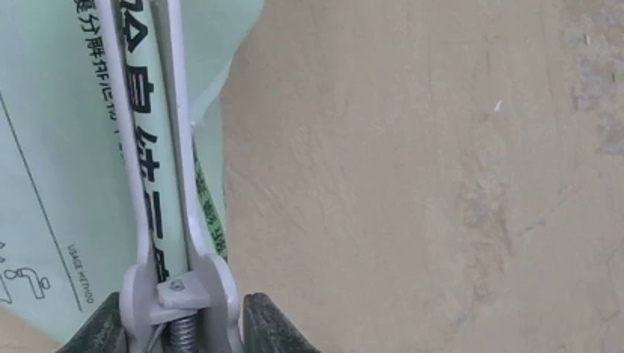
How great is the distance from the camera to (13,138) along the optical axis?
15.3 centimetres

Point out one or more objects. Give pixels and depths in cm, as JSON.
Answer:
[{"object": "white clip", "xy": [163, 299], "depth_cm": 12.7}]

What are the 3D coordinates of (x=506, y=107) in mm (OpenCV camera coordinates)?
(119, -41, 441)

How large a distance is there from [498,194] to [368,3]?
154mm

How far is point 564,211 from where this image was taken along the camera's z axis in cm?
48.1

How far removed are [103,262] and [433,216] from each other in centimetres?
28.7

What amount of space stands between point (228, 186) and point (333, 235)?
74 mm

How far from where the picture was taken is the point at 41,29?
0.143 meters

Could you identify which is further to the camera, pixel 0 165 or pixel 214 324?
pixel 0 165

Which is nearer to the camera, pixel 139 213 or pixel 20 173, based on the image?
pixel 139 213

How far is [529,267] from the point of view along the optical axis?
47.2cm

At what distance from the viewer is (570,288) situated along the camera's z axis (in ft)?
1.626

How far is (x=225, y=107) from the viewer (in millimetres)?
342

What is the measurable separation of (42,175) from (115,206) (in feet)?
0.066

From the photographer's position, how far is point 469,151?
0.430 metres

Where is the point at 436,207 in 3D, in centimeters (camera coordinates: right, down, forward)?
(7.5, 2.0, 42.3)

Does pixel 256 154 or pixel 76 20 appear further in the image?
pixel 256 154

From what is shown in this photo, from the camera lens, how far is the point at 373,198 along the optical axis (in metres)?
0.398
